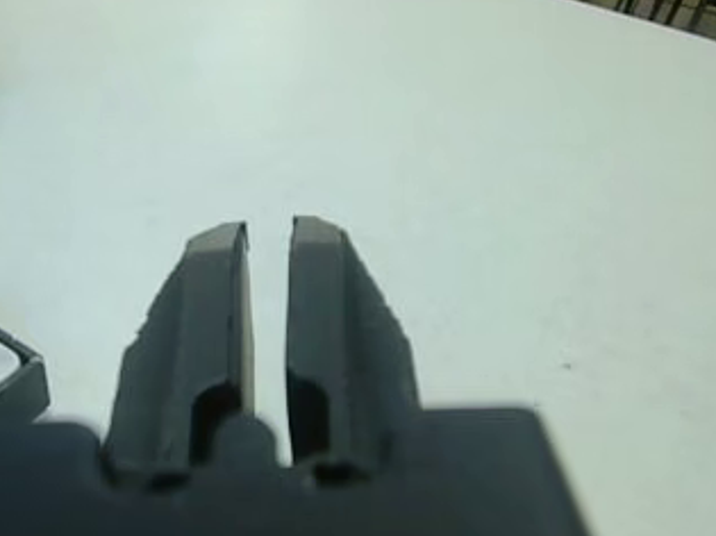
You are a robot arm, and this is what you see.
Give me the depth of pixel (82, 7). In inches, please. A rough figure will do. The camera is 17 inches from pixel (82, 7).
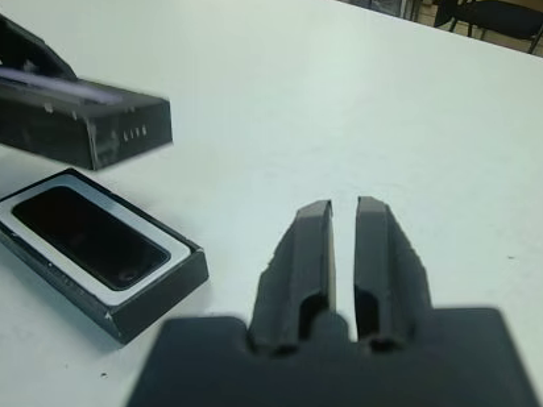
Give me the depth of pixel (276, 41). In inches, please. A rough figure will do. The camera is 20 inches from pixel (276, 41).
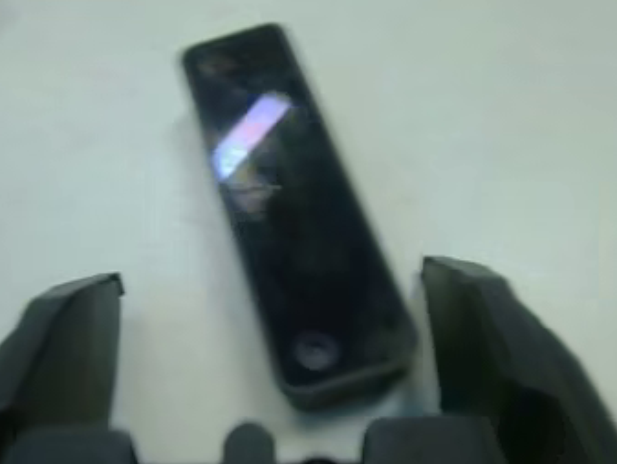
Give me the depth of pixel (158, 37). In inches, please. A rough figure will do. The camera is 6 inches from pixel (158, 37).
